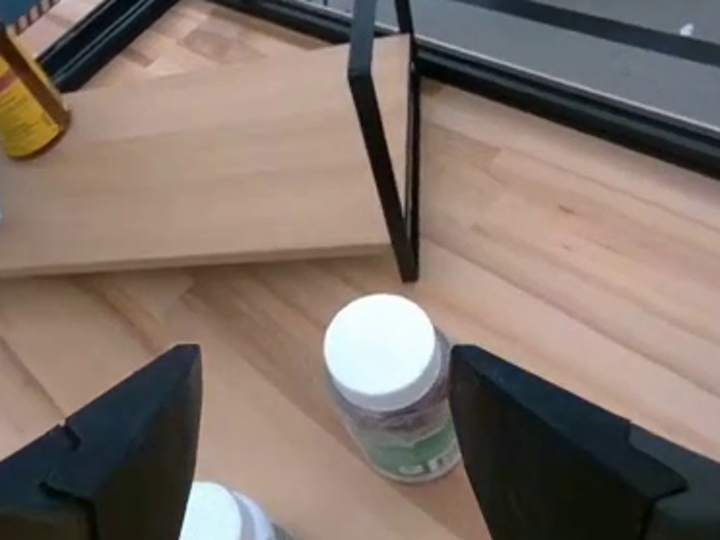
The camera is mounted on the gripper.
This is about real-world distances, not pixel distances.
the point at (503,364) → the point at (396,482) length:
28.2 cm
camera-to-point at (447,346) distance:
29.7 cm
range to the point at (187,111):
50.7 cm
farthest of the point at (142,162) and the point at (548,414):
The point at (142,162)
